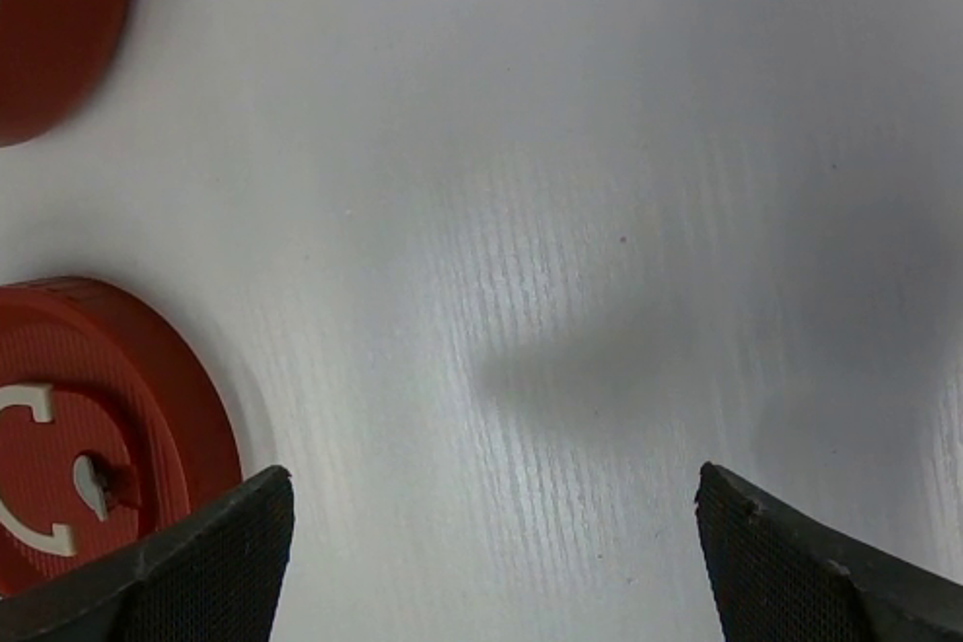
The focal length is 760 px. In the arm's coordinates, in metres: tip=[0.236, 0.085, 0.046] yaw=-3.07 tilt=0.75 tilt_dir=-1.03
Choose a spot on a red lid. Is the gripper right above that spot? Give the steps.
Red lid: at (65, 425)
Spot straight below the gripper: (552, 433)
Error right in the image ≈ -0.146 m
Error up in the image ≈ -0.009 m
Image right, in the arm's axes = (cos(yaw), sin(yaw)) = (cos(-3.07), sin(-3.07)) = (-0.997, -0.072)
Image up, in the arm's axes = (-sin(yaw), cos(yaw)) = (0.072, -0.997)
Move = error right × image right + error up × image up = -0.146 × (-0.997, -0.072) + (-0.009) × (0.072, -0.997) = (0.145, 0.019) m
New position = tip + move = (0.236, 0.085) + (0.145, 0.019) = (0.381, 0.104) m
Distance to move = √(0.145² + 0.019²) = 0.146 m
Lined up (within 0.02 m)? 0.146 ≥ 0.02, so no
